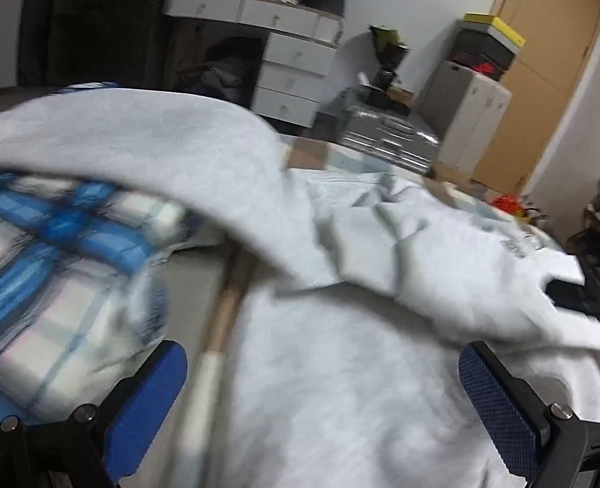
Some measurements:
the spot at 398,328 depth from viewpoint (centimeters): 25.0
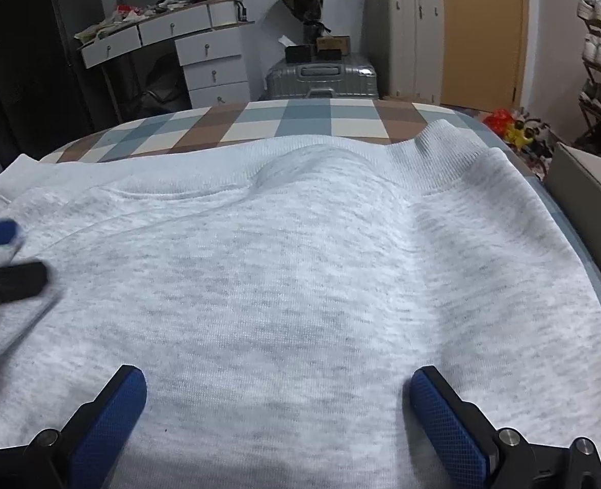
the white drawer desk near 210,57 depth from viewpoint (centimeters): 133.1
